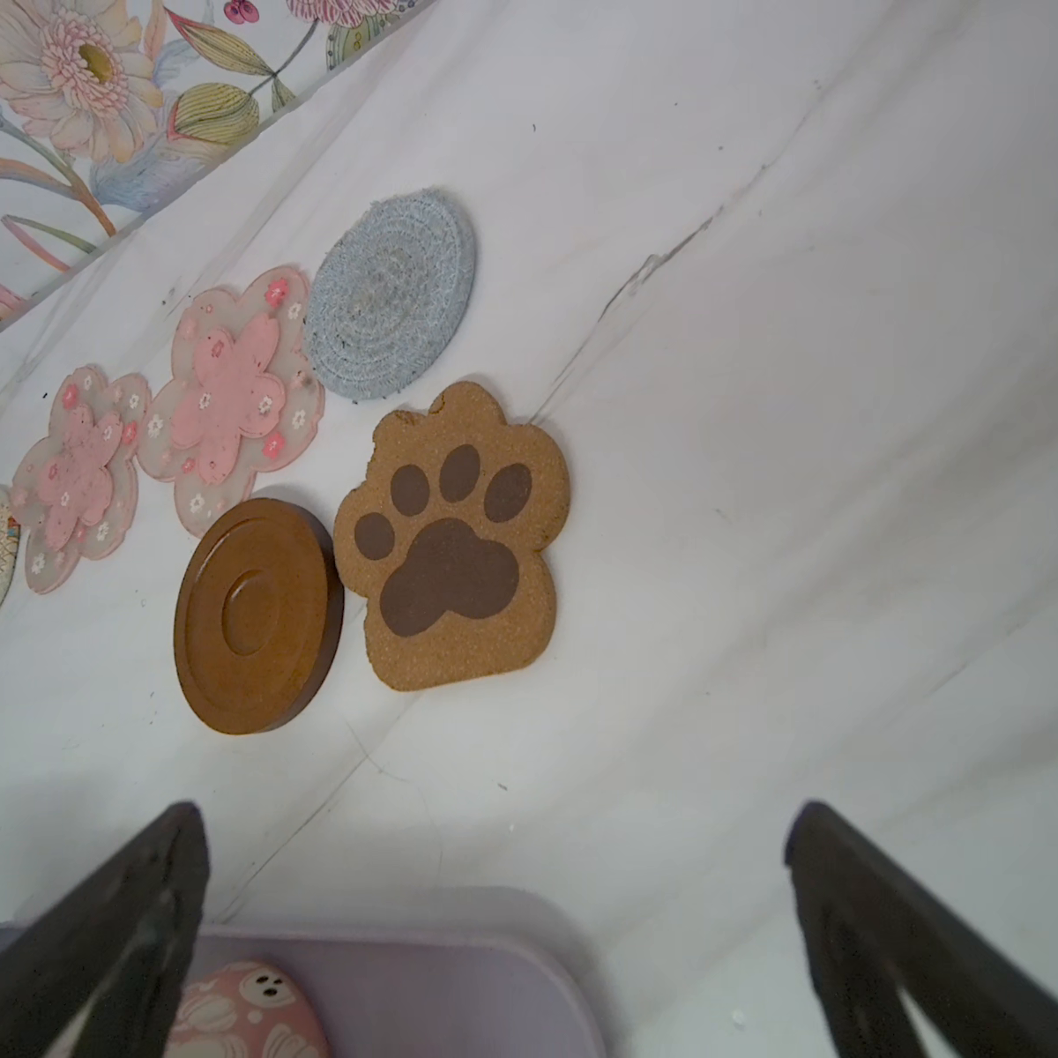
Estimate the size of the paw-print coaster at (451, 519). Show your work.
Real size ≈ 11.4 cm
Edges: (430, 407), (483, 675)
Apparent size = √((483 - 430)² + (675 - 407)²) = 273 px
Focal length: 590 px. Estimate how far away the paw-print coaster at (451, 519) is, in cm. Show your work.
Depth = focal length × real size / apparent size = 590 × 11.4 / 273 = 24.6 cm
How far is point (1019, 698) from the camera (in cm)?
16.1
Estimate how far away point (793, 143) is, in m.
0.224
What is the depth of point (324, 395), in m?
0.317
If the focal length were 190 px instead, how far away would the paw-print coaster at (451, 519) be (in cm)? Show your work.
Depth = focal length × real size / apparent size = 190 × 11.4 / 273 = 7.9 cm
